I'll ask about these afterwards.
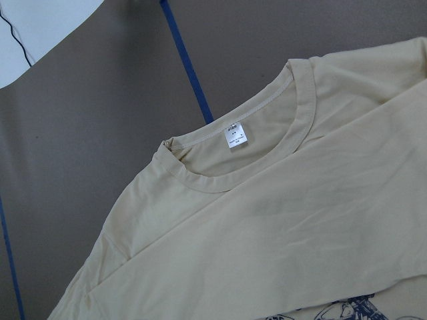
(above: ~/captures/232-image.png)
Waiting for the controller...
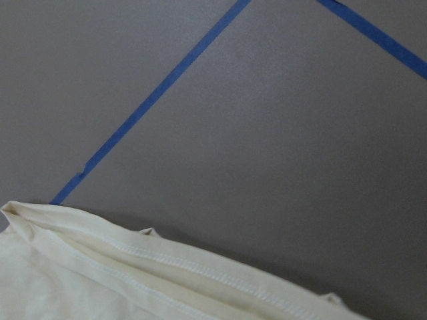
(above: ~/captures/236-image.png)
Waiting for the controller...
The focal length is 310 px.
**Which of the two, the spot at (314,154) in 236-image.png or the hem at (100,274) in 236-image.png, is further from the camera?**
The hem at (100,274) in 236-image.png

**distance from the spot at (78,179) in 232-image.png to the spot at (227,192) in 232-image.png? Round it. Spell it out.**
Twenty-three centimetres

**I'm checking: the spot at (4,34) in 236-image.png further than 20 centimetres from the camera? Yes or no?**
Yes

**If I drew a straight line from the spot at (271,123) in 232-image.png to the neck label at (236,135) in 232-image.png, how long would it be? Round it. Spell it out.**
Four centimetres

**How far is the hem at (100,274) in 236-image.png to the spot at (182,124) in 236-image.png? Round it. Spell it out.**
Fifteen centimetres

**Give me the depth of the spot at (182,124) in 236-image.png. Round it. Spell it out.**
Twenty-eight centimetres

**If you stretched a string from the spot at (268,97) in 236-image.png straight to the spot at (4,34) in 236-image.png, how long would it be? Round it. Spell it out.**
Thirty-four centimetres

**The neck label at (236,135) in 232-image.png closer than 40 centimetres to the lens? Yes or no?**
Yes

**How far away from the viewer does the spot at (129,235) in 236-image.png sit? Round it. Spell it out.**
Twenty-seven centimetres

